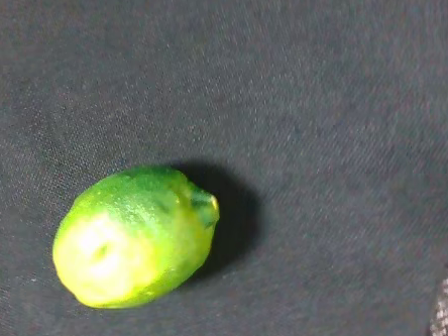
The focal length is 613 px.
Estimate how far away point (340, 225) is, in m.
0.31
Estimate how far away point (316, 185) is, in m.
0.31
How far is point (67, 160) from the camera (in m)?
0.34
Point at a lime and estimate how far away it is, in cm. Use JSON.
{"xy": [134, 235], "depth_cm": 27.1}
